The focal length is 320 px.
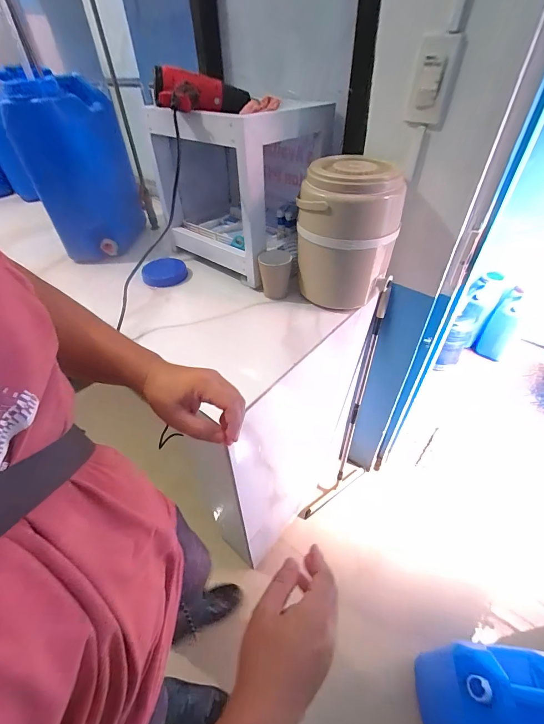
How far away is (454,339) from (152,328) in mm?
1751

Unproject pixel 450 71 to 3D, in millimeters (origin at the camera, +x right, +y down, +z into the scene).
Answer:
(323, -527, 583)

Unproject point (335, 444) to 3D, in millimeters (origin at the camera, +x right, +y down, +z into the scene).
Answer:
(230, 304, 1179)

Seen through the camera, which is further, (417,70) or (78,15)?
(78,15)

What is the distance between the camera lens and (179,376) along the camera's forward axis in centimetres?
38.7

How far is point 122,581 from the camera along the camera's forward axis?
286 mm

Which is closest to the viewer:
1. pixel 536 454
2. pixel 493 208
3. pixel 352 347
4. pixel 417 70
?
pixel 417 70

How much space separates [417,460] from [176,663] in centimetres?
123.1

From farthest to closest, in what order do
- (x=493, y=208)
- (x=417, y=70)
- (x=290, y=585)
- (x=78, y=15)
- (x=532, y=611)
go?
(x=532, y=611) → (x=78, y=15) → (x=493, y=208) → (x=417, y=70) → (x=290, y=585)

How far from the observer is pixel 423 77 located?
1.933 feet

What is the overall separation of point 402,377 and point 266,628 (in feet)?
2.75

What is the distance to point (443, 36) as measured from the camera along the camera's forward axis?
54.3 cm

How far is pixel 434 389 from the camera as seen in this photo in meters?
1.88

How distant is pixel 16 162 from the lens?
127.1 centimetres

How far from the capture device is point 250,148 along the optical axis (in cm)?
64.4

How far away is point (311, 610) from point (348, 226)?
24.13 inches

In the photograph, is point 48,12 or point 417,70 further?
point 48,12

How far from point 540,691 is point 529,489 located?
1.36m

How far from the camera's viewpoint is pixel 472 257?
728 mm

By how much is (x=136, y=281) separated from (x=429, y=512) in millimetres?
1529

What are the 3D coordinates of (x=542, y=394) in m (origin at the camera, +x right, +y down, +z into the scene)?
(1.588, 0.194, 1.896)

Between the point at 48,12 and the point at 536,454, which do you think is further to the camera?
the point at 536,454

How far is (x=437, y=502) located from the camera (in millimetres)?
1518
